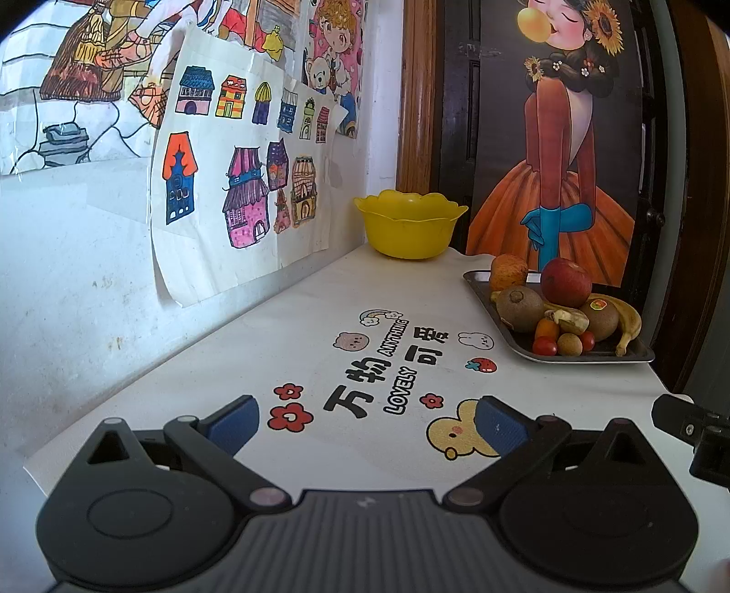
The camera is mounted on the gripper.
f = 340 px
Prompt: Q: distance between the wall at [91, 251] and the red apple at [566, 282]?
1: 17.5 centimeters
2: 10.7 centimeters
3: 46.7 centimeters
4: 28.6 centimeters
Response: 3: 46.7 centimeters

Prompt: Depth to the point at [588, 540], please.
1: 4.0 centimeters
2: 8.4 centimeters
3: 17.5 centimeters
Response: 1: 4.0 centimeters

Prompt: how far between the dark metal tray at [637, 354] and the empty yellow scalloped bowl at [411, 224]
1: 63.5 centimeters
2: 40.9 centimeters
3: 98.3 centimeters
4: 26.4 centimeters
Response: 2: 40.9 centimeters

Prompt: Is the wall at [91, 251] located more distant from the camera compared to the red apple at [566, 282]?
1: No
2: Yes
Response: 1: No

